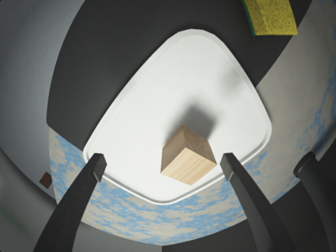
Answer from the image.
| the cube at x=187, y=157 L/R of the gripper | right |
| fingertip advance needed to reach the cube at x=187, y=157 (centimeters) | 1.8 |
